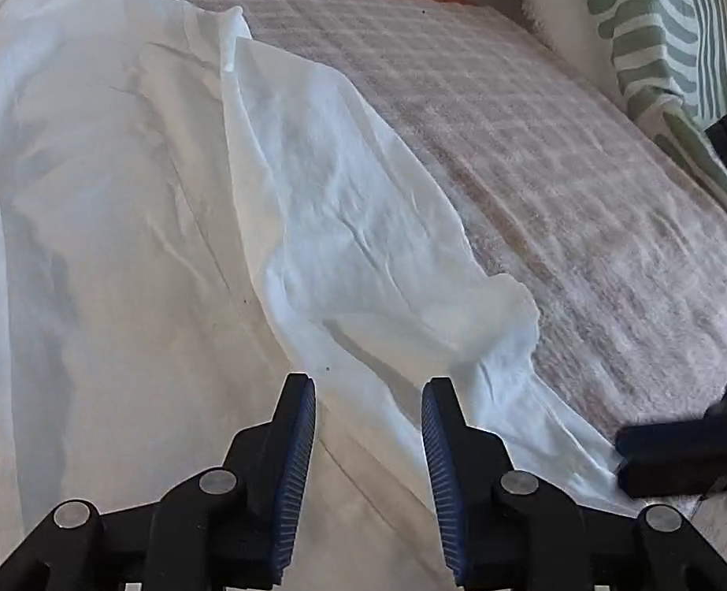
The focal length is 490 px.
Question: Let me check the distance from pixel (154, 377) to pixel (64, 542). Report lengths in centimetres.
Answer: ~10.8 cm

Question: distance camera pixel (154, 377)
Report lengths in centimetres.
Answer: ~16.2 cm

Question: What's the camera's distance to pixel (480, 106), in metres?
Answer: ~0.368 m

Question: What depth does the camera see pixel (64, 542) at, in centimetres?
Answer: ~5.9 cm

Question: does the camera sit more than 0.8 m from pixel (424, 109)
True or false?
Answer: False

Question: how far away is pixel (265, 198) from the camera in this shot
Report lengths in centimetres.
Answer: ~21.5 cm

